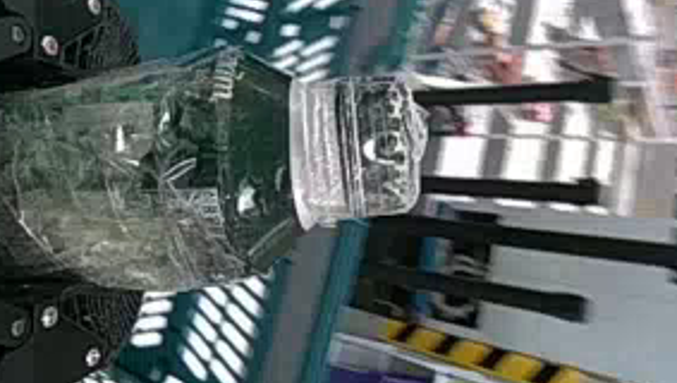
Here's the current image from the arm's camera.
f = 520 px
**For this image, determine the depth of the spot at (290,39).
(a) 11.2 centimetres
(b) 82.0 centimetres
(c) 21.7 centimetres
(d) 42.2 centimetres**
d

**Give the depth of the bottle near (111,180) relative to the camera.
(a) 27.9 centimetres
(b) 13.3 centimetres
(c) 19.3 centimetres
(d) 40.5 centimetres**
b

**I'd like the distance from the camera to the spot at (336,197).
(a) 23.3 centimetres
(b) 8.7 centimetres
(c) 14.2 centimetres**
c

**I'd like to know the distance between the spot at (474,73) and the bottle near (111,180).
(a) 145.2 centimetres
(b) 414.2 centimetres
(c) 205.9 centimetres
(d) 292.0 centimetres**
c

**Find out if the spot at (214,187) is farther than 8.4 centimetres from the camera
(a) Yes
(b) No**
a

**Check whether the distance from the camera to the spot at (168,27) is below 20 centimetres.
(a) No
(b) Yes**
a

